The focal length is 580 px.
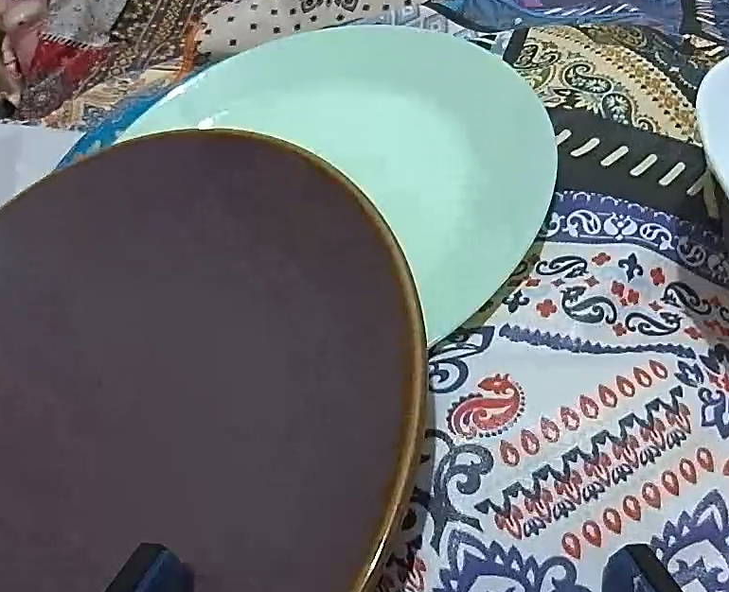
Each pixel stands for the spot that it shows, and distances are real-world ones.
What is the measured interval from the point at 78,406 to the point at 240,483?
55mm

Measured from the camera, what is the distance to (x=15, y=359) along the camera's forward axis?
14.8 cm

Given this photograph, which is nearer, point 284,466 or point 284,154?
point 284,466

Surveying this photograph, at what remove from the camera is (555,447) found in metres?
0.112

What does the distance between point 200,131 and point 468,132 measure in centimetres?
8.7

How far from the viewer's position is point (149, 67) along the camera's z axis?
704mm

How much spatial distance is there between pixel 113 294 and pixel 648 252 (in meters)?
0.144

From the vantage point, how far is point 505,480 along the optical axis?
110mm

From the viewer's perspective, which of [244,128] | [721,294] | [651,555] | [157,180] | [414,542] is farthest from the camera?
[244,128]

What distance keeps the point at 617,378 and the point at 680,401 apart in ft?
0.050

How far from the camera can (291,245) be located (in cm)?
13.8

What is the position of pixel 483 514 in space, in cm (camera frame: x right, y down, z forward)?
(2.3, 4.2, 10.7)

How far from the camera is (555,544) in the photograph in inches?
3.98

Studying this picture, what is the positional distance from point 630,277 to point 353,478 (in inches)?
3.49

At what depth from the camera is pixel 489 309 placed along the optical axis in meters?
0.143

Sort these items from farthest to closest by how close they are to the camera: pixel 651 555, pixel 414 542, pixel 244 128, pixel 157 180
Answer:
pixel 244 128 > pixel 157 180 > pixel 414 542 > pixel 651 555

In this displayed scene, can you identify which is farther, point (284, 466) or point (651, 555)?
point (284, 466)

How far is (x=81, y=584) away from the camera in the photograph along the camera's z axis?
0.104 m

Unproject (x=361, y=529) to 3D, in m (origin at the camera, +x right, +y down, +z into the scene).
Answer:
(-0.001, 0.040, 0.095)

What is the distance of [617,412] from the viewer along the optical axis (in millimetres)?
114

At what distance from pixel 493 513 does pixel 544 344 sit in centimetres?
4.2

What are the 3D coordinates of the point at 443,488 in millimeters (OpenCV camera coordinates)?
(16, 38, 112)

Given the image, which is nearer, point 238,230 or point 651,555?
point 651,555
